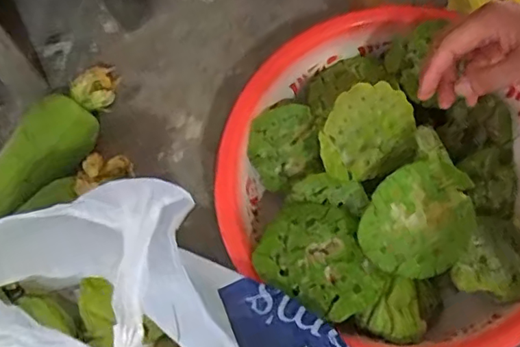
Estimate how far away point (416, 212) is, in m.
0.456
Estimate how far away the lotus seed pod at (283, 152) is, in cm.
55.5
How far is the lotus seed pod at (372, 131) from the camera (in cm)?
49.3
